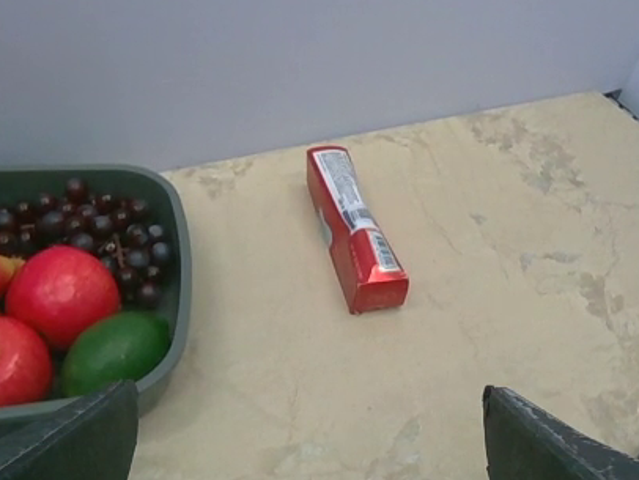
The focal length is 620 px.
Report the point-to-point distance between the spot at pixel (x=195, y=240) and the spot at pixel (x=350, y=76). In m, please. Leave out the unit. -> 0.256
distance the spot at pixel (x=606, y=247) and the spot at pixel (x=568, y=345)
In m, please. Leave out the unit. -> 0.156
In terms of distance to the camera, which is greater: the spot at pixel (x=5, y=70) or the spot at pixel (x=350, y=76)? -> spot at pixel (x=350, y=76)
